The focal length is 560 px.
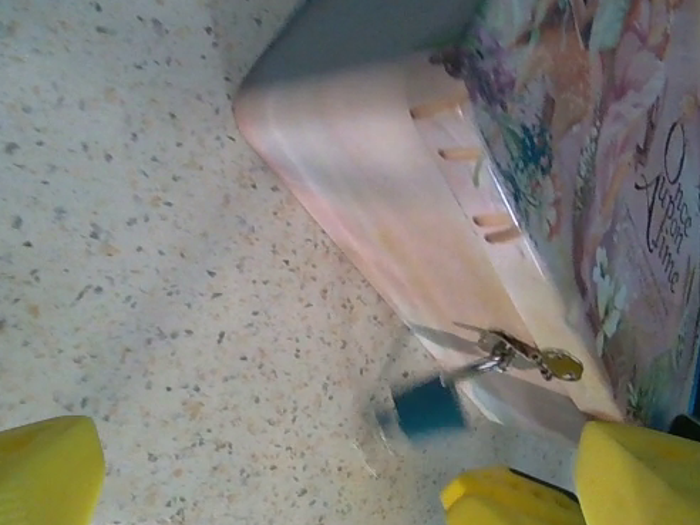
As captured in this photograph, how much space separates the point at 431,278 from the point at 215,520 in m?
0.111

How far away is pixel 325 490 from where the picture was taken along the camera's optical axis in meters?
0.227

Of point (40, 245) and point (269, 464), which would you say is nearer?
point (40, 245)

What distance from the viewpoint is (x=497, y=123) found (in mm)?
129

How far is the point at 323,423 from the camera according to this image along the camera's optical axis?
8.74 inches

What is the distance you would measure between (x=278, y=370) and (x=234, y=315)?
0.099 feet

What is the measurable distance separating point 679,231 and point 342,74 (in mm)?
182

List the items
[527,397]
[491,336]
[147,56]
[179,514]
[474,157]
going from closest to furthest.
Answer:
[474,157], [147,56], [179,514], [491,336], [527,397]

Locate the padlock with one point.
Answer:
(423,409)

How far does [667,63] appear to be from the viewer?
0.212m

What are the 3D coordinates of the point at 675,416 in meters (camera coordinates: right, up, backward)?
(0.149, -0.071, -0.260)

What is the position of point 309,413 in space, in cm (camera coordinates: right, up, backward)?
(-1.6, -5.8, -21.6)

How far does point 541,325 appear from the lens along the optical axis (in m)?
0.176

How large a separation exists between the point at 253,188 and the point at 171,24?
0.185 feet

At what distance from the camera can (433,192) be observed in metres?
0.147

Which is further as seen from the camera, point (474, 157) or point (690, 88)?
point (690, 88)

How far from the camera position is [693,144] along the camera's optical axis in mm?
248

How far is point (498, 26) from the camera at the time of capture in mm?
126
